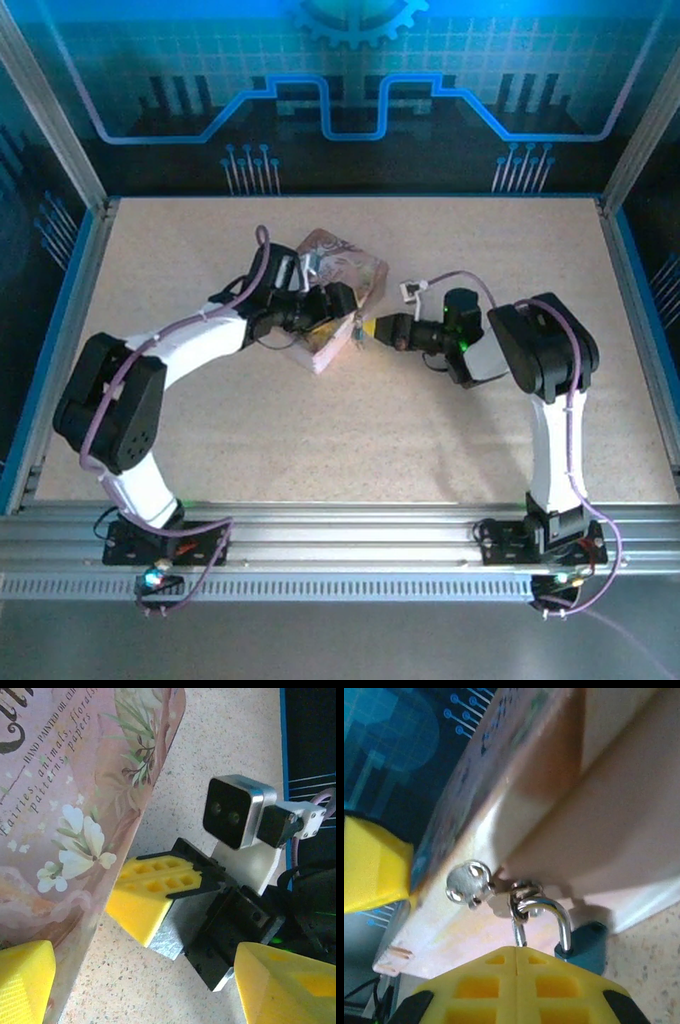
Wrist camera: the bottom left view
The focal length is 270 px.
What's the along-axis gap between the gripper tips and the pink tin at (x=21, y=814) in cm? Round it. Format: JSON -> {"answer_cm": 2}
Sideways move to line up with the pink tin at (x=21, y=814), please. Measure in cm. Round it. Format: JSON Use signs: + is right. -> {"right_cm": -4}
